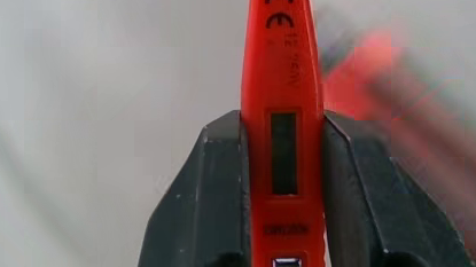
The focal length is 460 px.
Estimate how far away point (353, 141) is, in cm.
8.0
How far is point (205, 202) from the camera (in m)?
0.07
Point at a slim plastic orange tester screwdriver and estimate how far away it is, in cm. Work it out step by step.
Location: (281, 115)
Opposite edges: (242, 92), (320, 91)
Size in pixels = √((320 − 242)² + (92 − 91)²) = 78 px
True size ≈ 1.5 cm
Distance = focal length × true size / size in pixels = 460 × 1.5 / 78 = 8.8 cm
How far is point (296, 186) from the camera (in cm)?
8.8
